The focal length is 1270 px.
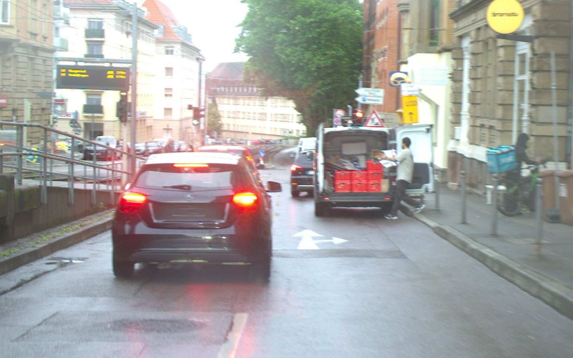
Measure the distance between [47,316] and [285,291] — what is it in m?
2.97

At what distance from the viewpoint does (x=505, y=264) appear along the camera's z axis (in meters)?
15.2

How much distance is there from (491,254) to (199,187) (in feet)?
15.9

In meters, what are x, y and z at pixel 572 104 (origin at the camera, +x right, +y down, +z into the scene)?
(5.85, -1.51, 25.94)

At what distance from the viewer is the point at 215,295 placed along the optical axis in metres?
13.4

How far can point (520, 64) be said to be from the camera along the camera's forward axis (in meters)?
30.3

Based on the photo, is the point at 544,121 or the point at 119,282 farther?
the point at 544,121

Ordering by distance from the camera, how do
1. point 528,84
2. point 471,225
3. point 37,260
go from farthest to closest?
point 528,84 → point 471,225 → point 37,260

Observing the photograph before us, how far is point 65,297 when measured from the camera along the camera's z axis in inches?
509

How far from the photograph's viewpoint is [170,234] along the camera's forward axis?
13.4 metres

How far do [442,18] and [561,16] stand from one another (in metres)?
19.7

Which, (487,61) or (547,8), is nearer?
(547,8)

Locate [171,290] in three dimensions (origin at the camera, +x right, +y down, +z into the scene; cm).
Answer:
(-122, 118, 1353)

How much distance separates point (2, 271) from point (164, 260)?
2.08 m

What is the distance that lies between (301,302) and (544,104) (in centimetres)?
1468

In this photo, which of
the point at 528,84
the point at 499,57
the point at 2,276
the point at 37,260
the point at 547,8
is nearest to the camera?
the point at 2,276

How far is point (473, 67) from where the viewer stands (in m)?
39.9

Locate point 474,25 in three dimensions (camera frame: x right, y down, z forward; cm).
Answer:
(565, -460, 3822)

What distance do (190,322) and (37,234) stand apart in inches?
311

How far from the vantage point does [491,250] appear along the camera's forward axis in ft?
54.9

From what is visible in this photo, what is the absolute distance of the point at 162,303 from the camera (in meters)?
12.6

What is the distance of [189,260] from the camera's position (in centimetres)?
1337
